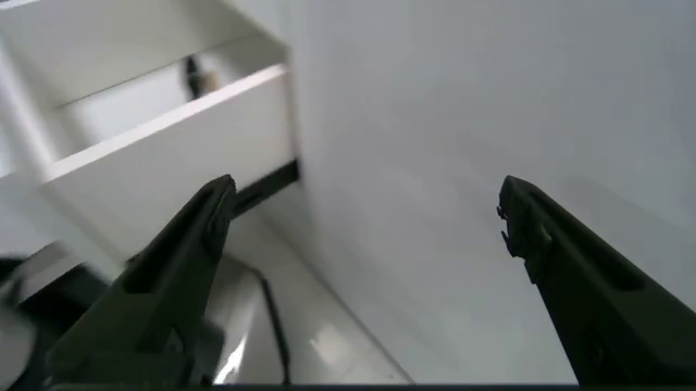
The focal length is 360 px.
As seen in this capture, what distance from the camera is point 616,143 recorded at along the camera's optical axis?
0.149 meters

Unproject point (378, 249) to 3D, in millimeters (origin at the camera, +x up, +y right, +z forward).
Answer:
(-58, 35, 381)

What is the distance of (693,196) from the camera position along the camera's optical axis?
0.138m

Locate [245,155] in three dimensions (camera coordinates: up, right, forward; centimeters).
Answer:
(4.3, -11.2, 39.3)

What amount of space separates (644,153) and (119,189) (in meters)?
0.368

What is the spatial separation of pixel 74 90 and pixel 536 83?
628 mm

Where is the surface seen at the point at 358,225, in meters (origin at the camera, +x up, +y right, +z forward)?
(-0.033, 0.013, 0.391)

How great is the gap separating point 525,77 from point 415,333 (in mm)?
333

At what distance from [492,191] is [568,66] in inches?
3.37

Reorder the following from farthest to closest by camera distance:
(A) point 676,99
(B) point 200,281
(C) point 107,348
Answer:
(A) point 676,99 → (B) point 200,281 → (C) point 107,348

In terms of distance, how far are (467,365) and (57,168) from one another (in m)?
0.406

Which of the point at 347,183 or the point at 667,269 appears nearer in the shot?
the point at 667,269

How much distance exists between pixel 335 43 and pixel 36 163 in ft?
0.824

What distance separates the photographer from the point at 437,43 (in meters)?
0.189

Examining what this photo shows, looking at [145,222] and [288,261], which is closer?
[145,222]

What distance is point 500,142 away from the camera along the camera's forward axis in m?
0.192

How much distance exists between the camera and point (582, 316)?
8.1 cm

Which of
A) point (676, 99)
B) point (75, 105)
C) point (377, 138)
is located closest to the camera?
point (676, 99)

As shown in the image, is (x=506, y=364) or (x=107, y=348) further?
(x=506, y=364)

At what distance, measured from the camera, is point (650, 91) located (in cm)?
13.1

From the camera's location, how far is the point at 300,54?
0.303 metres

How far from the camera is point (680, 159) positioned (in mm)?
136

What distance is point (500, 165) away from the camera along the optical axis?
0.199 m
